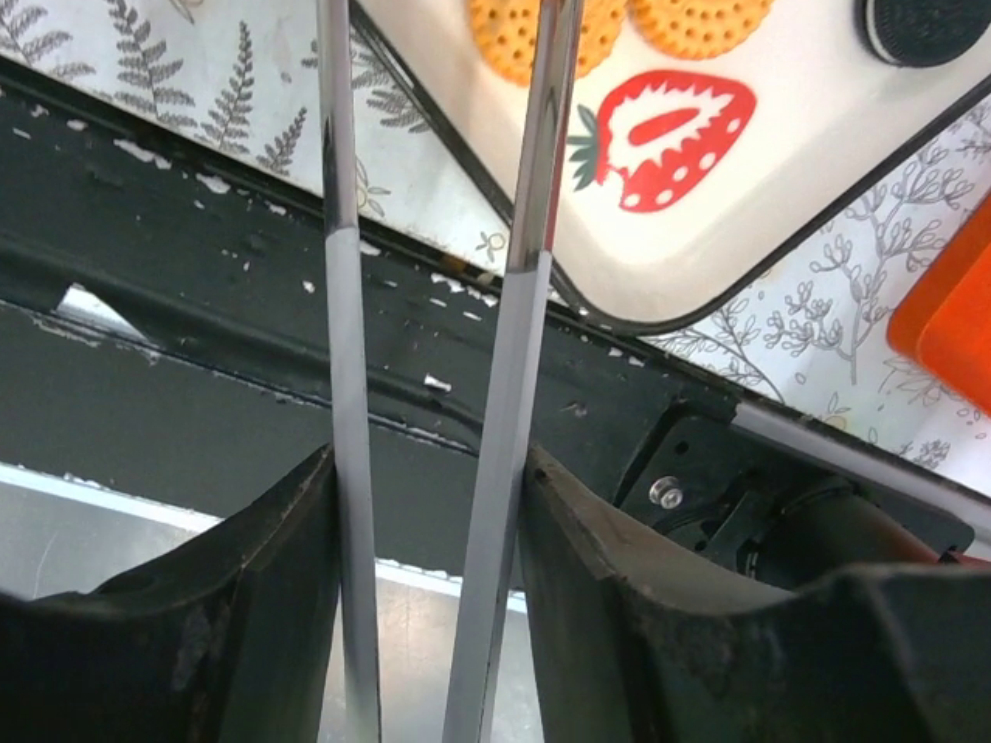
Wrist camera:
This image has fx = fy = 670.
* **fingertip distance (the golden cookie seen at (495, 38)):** 13 cm
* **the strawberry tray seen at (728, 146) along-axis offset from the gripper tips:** 13 cm
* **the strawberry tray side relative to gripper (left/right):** right
